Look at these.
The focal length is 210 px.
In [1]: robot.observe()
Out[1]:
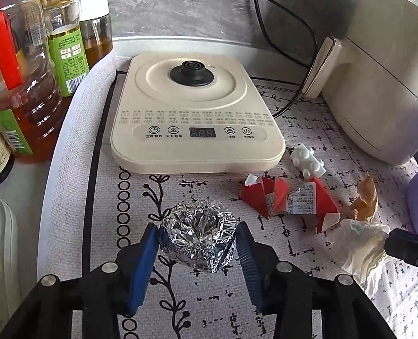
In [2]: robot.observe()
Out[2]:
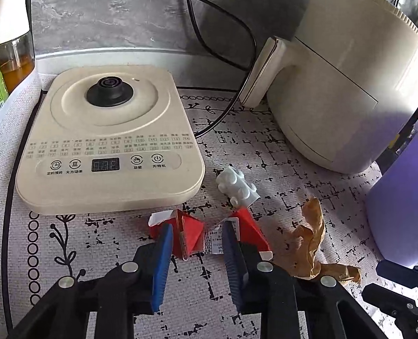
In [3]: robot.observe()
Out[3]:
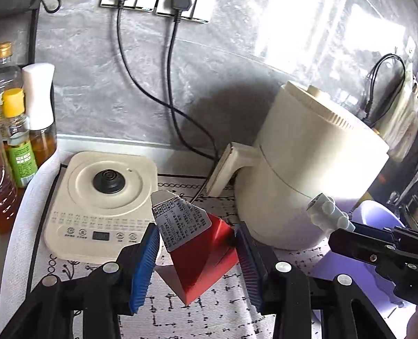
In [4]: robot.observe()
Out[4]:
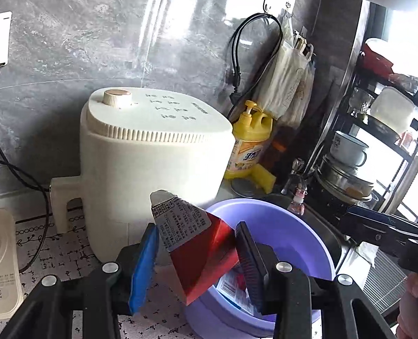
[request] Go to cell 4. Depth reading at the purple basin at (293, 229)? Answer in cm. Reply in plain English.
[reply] The purple basin at (293, 229) sits about 30.0 cm away.
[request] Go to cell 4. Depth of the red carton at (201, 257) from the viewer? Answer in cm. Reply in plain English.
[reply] It's 10.0 cm away.
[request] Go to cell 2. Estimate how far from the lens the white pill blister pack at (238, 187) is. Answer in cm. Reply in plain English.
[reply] It's 19.4 cm away.
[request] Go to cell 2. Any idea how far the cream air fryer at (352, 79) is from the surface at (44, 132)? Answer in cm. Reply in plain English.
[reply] They're about 33.2 cm apart.
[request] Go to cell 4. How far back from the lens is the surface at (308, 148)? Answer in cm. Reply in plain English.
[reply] 69.5 cm or so.
